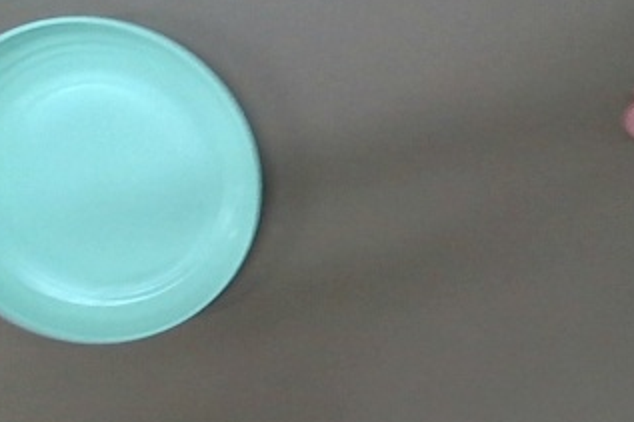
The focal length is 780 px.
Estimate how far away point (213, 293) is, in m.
0.48
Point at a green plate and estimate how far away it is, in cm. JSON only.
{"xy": [91, 173], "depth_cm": 47.7}
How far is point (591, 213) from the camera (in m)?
0.52
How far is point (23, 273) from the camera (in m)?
0.48
